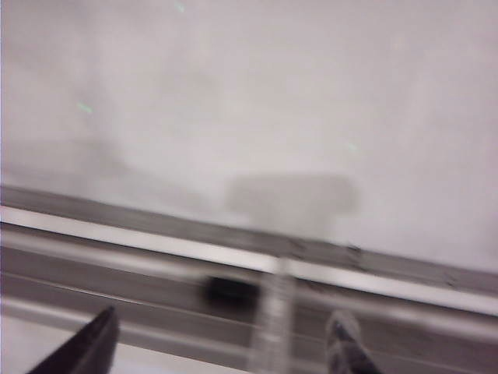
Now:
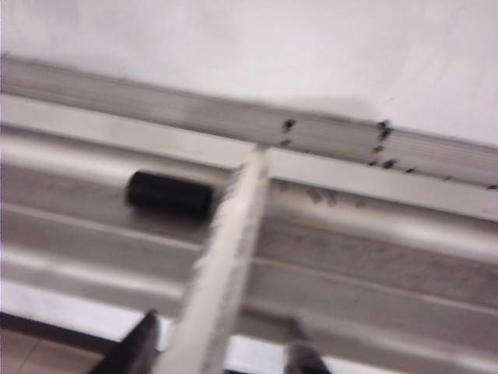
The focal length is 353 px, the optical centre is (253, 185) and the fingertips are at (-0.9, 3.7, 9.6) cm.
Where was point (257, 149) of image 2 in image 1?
[279, 258]
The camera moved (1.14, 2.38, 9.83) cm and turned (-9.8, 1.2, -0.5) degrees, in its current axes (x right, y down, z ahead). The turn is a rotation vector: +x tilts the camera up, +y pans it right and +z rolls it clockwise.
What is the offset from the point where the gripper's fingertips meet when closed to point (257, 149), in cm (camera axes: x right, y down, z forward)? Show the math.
In image 1: (279, 258)
Lens distortion: small
With the camera's turn undone = (279, 258) rotated by (9.8, -1.2, 0.5) degrees = (271, 197)
Disparity in y = 197 - 149 = 48 px
Pixels from centre = 197 - 185 = 12 px
Depth = (focal length × move down - pixels from centre × move ahead) / disparity = (353 × 2.38 - 12 × 9.83) / 48 = (840.14 - 117.96) / 48 = 722.18 / 48 = 15.0 cm
Right of the camera = (x - centre x) × depth / focal length = (257 - 253) × 15.0 / 353 = 0.2 cm
Down from the camera = (y - centre y) × depth / focal length = (149 - 185) × 15.0 / 353 = -1.5 cm
Offset = (right, down, depth) - fingertips = (0.2, -1.5, 15.0) - (-0.9, 3.7, 9.6) = (1.1, -5.2, 5.4) cm
Is that point where the fingertips would close? no
